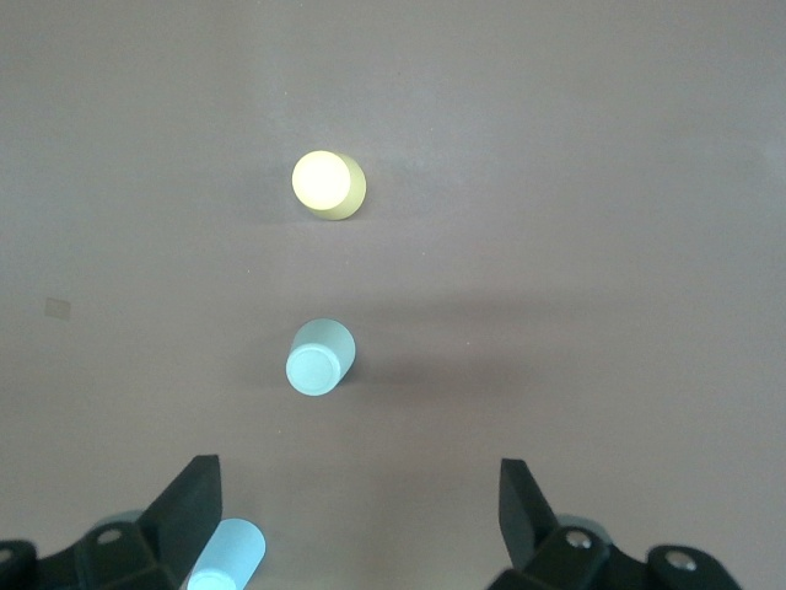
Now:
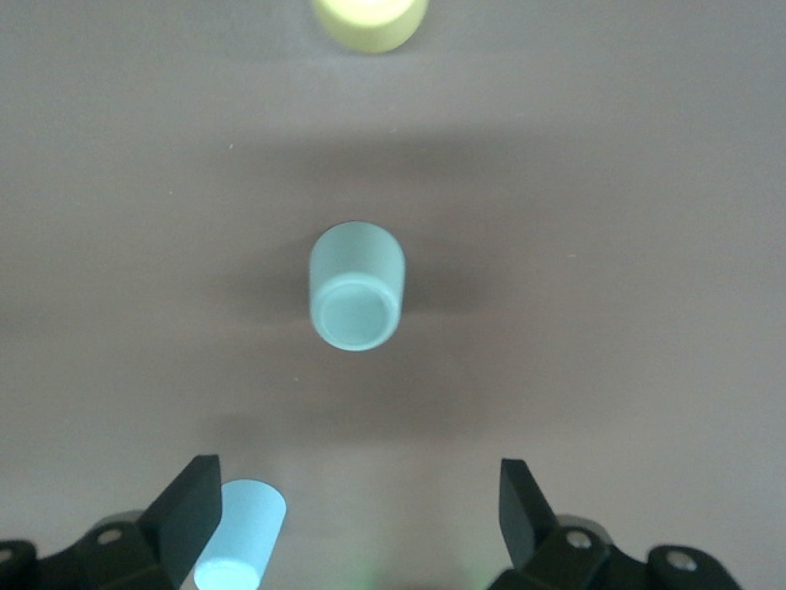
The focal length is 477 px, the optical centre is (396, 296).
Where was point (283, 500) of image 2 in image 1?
[262, 538]
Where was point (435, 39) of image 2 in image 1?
[370, 212]
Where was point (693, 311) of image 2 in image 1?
[562, 385]
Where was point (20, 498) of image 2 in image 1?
[63, 529]
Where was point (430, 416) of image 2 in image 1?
[377, 466]
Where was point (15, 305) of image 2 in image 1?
[98, 370]
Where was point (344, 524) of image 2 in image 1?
[311, 566]
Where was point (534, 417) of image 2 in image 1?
[457, 469]
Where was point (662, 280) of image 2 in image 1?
[535, 362]
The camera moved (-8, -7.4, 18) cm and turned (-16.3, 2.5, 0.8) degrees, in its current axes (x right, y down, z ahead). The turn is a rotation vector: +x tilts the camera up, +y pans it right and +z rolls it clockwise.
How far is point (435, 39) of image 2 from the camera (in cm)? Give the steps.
Same point in image 1: (370, 212)
Lens distortion: small
With the camera's turn undone = (370, 212) rotated by (16.3, -2.5, -0.8) degrees = (343, 60)
Parallax in x = 343 - 435 = -92 px
Pixels from centre = 343 - 396 = -53 px
Depth = (focal length * move right - pixels from centre * move ahead) / parallax = (477 * (-8) - (-53) * 18) / (-92) = (-3816 - (-954)) / (-92) = -2862 / (-92) = 31.1 cm
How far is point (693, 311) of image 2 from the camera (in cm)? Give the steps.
Same point in image 1: (562, 385)
Lens distortion: small
With the camera's turn undone = (562, 385) rotated by (16.3, -2.5, -0.8) degrees = (537, 246)
Parallax in x = 537 - 693 = -156 px
Pixels from centre = 537 - 396 = 141 px
Depth = (focal length * move right - pixels from centre * move ahead) / parallax = (477 * (-8) - 141 * 18) / (-156) = (-3816 - 2538) / (-156) = -6354 / (-156) = 40.7 cm
